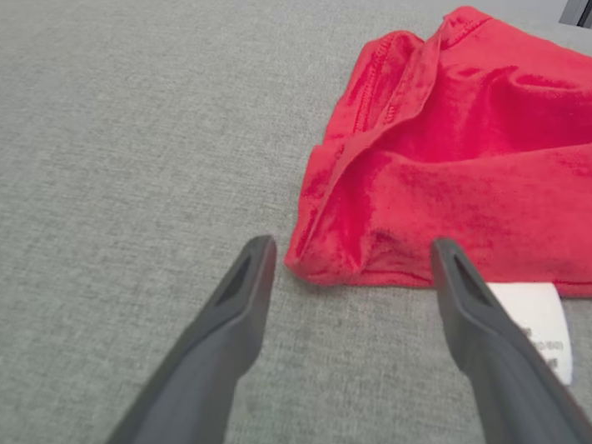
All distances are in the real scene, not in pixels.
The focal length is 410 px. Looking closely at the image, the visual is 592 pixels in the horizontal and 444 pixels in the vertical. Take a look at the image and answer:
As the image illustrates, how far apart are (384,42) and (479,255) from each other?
0.136m

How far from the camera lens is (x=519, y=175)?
12.7cm

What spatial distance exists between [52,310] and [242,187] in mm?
72

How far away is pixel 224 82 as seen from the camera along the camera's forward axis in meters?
0.215

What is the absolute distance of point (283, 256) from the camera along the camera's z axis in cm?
14.0

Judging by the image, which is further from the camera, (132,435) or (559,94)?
(559,94)

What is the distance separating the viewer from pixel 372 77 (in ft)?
0.652

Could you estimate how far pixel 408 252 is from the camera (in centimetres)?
12.5

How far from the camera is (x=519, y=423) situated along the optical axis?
5.7cm

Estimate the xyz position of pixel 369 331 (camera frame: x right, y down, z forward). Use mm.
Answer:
(22, 33, 122)

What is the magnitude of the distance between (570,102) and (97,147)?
7.84 inches

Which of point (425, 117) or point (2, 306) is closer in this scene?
point (2, 306)

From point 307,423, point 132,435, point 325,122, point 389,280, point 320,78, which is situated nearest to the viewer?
point 132,435

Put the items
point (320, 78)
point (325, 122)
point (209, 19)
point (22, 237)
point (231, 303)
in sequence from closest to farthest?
point (231, 303) → point (22, 237) → point (325, 122) → point (320, 78) → point (209, 19)

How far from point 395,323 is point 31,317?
4.26 inches

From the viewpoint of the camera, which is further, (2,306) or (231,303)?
(2,306)

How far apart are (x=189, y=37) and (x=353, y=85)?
0.114 metres

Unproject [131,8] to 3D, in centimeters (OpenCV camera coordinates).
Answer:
(-10.9, -14.3, 29.2)

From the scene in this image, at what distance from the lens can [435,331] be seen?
121mm

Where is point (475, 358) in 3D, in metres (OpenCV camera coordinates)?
(0.033, 0.025, 0.072)

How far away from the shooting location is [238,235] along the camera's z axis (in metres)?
0.148

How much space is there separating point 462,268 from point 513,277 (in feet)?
0.162

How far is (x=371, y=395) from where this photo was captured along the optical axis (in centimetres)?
11.1
